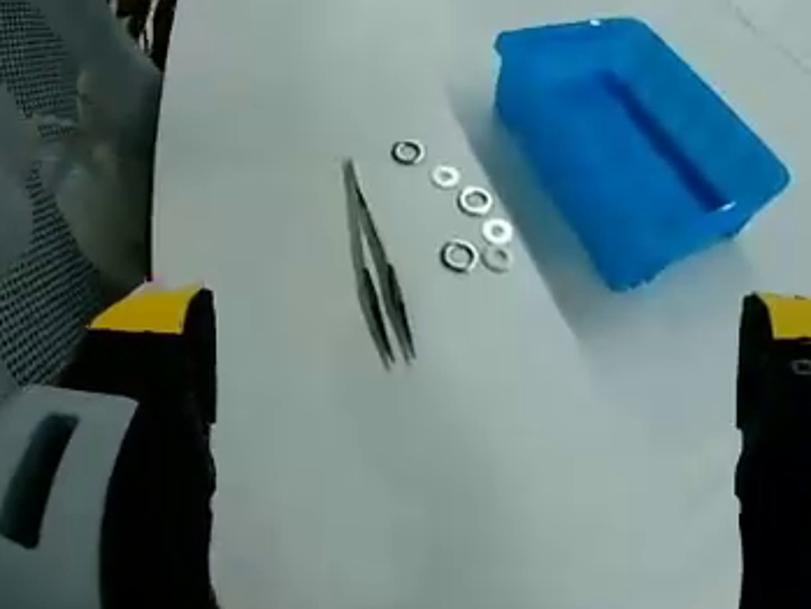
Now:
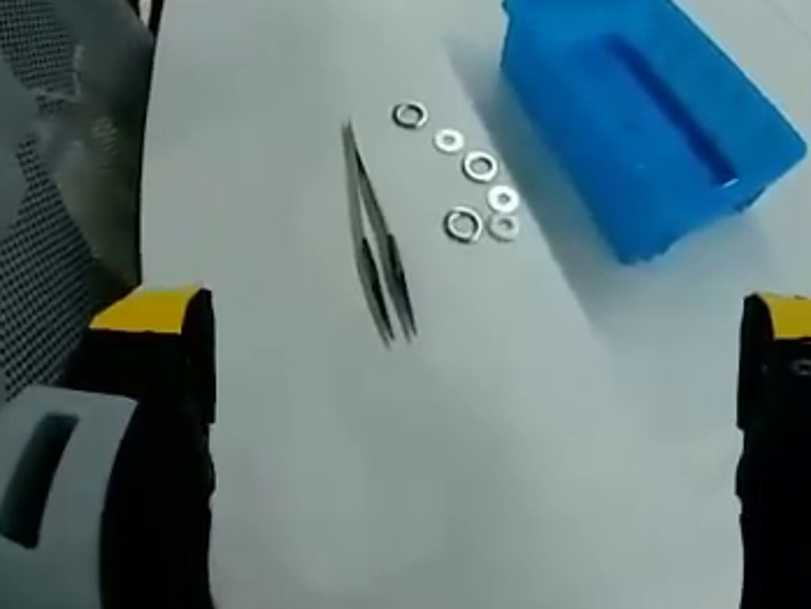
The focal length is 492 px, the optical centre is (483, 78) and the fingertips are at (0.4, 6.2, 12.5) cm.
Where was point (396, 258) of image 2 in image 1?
[395, 286]
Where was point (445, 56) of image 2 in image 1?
[441, 96]
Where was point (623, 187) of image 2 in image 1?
[613, 218]
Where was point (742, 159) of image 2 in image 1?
[728, 187]
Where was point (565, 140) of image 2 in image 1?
[557, 174]
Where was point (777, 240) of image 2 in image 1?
[760, 264]
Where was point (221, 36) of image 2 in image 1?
[227, 73]
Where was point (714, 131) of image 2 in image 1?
[700, 161]
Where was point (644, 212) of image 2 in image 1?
[633, 242]
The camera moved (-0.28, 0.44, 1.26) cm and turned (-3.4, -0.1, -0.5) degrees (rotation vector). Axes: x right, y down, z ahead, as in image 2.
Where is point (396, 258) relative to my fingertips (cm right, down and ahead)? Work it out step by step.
Match in image 1: (395, 286)
Lens distortion: too large to triangulate
Depth by eye ≈ 21.1 cm
Right of the camera ≈ -3.9 cm
Down from the camera ≈ 8.2 cm
Offset = (right, down, depth) - fingertips = (-3.9, 8.2, 21.1) - (0.4, 6.2, 12.5) = (-4.3, 2.0, 8.6) cm
Between the fingers? no
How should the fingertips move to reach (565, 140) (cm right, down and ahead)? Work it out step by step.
Match in image 1: (557, 174)
Lens distortion: small
With the camera's turn undone = (557, 174) rotated by (3.4, 0.1, 0.5) degrees = (556, 145)
Disparity in x = 556 - 565 = -9 px, too small to triangulate
Depth by eye ≈ 25.7 cm
Right of the camera = (x - centre x) * depth / focal length = (565 - 483) * 25.7 / 492 = 4.3 cm
Down from the camera = (y - centre y) * depth / focal length = (140 - 78) * 25.7 / 492 = 3.2 cm
Offset = (right, down, depth) - fingertips = (4.3, 3.2, 25.7) - (0.4, 6.2, 12.5) = (3.9, -3.0, 13.2) cm
Between the fingers? no
